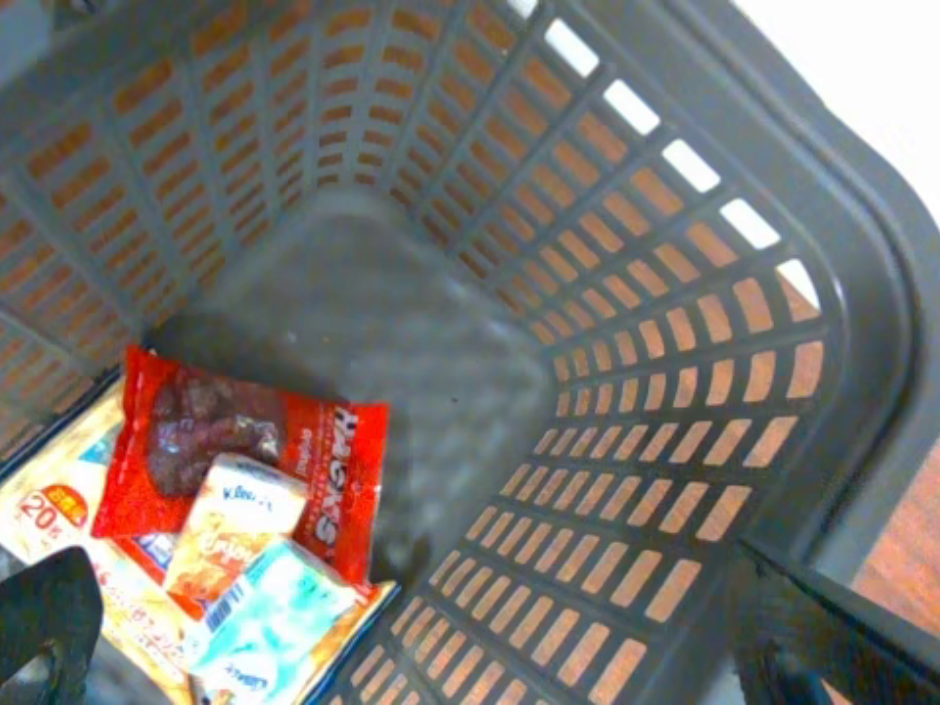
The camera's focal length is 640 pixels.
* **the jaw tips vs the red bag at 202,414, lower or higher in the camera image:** lower
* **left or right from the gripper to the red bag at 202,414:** left
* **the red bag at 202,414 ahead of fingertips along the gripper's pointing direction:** 23 centimetres
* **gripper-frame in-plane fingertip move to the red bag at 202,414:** left 12 centimetres, down 11 centimetres
